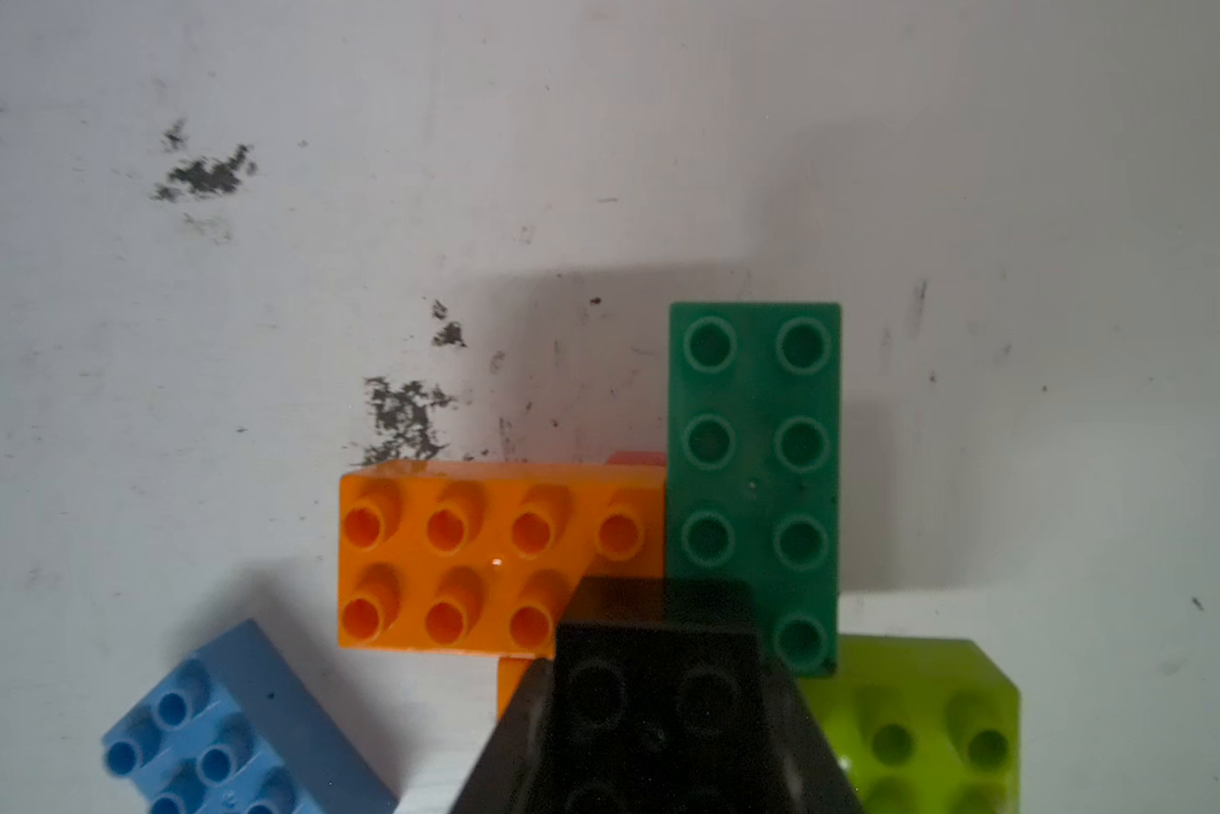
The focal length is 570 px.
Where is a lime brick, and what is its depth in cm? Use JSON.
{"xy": [934, 748], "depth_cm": 10.0}
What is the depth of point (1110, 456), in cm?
15.2
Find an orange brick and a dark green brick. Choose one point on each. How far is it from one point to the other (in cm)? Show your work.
Orange brick: pixel (489, 557), depth ~ 10.8 cm
Dark green brick: pixel (756, 460), depth ~ 10.2 cm
Offset in the image plane ~ 5.3 cm
Depth offset = 10.8 - 10.2 = 0.6 cm
Distance = sqrt(offset in the image plane**2 + depth offset**2) = sqrt(5.3**2 + 0.6**2) = 5.3 cm
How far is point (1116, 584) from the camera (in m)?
0.151
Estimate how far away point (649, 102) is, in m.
0.158
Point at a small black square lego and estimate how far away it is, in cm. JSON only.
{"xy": [654, 697], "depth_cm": 7.9}
